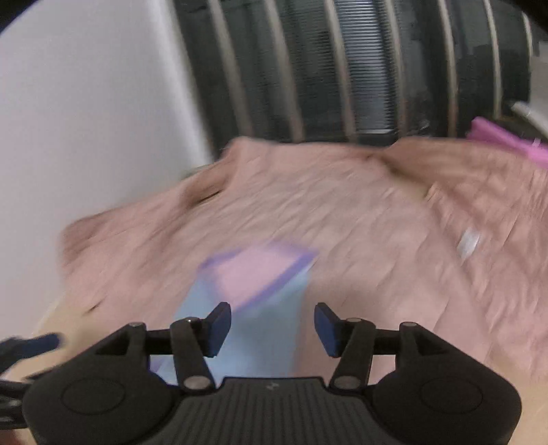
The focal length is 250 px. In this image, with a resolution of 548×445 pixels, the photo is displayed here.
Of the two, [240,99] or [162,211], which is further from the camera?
[240,99]

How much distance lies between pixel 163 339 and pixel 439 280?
0.29 meters

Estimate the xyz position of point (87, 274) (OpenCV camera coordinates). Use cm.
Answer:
(-37.9, 5.3, 41.4)

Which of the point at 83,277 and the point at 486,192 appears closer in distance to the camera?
the point at 486,192

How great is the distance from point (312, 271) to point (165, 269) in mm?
224

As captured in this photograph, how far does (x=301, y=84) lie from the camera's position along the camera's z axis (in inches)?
21.38

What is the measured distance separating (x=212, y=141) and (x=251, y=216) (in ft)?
1.24

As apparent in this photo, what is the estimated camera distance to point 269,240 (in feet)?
1.26

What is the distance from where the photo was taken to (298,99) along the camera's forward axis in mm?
560

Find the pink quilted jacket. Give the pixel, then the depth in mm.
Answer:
[376,219], 372 mm

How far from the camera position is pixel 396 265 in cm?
29.2

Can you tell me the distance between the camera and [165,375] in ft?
0.75

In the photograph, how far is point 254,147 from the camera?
1.886 feet

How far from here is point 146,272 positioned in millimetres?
371

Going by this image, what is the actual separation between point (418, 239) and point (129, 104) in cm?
72.8

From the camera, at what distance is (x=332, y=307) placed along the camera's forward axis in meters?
0.27

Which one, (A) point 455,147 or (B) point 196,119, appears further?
(B) point 196,119

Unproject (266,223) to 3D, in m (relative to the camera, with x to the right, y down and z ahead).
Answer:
(-0.013, -0.041, 0.423)
